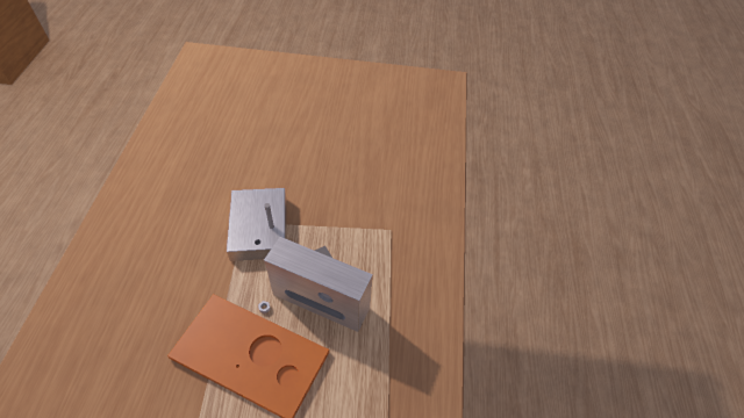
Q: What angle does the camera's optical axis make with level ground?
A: approximately 53°
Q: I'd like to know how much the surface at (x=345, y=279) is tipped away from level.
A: approximately 0°
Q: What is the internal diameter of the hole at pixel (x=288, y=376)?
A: approximately 2.6 centimeters
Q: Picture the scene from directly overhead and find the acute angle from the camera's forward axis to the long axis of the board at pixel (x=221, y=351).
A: approximately 68°
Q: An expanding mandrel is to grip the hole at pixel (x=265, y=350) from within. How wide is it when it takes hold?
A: approximately 3.8 centimeters
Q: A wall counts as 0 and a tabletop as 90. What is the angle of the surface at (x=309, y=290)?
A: approximately 2°
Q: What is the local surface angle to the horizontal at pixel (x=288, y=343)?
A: approximately 0°
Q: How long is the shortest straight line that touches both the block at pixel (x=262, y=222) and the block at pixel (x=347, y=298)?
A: approximately 2.3 centimeters
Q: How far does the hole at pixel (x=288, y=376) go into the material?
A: approximately 0.5 centimeters
